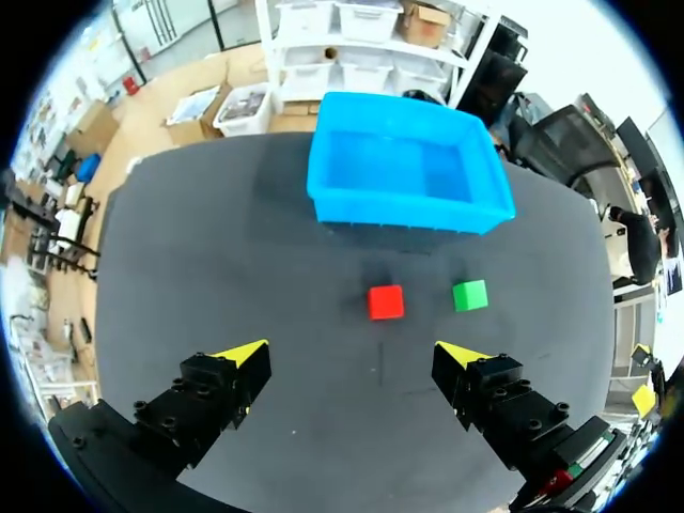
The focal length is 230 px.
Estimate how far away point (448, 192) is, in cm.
28.3
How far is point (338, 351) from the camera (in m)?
0.224
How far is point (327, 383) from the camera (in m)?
0.214
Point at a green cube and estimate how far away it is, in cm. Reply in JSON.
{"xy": [471, 293], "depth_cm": 22.1}
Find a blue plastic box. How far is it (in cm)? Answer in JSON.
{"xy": [395, 160], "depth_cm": 28.8}
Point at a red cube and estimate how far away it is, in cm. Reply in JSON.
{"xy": [386, 299], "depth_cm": 21.2}
